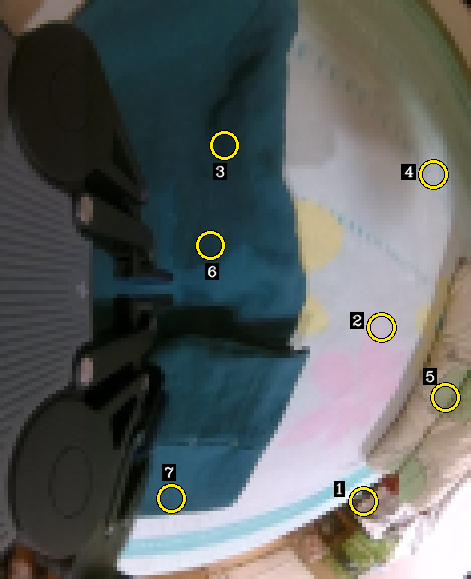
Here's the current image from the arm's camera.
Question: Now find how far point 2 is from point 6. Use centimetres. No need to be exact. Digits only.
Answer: 31

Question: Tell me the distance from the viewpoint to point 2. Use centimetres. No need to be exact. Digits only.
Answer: 37

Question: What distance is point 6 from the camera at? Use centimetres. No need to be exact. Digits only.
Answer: 18

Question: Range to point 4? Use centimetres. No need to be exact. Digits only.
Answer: 33

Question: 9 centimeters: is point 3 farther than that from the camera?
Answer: yes

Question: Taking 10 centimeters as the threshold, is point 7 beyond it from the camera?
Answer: yes

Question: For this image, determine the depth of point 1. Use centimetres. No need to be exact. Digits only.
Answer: 109

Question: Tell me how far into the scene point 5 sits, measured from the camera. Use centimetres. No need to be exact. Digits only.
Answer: 43

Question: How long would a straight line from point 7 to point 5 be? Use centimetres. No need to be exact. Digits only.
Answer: 58

